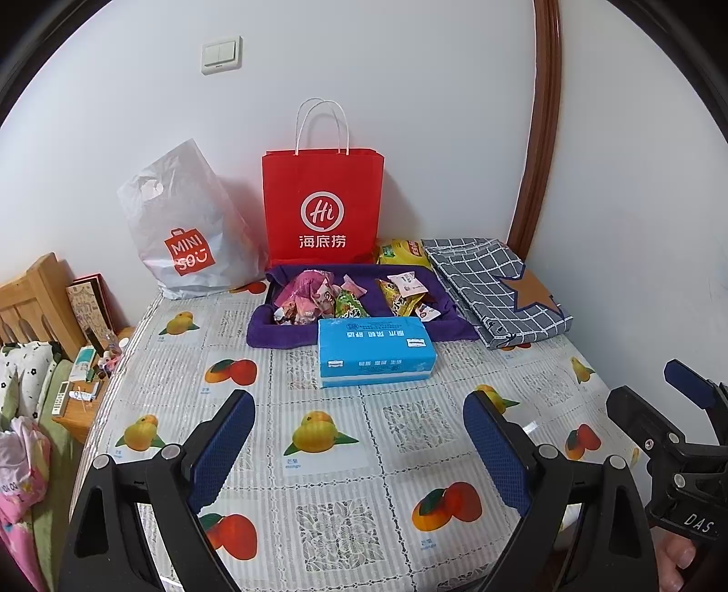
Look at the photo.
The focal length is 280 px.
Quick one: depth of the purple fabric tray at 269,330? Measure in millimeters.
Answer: 417 millimeters
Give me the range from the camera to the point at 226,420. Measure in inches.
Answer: 3.4 inches
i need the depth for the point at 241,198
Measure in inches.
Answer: 22.1 inches
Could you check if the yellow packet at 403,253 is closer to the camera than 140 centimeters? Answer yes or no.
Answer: yes
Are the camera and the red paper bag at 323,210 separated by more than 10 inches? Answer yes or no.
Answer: yes
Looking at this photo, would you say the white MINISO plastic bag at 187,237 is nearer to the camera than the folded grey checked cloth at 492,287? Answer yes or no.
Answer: yes
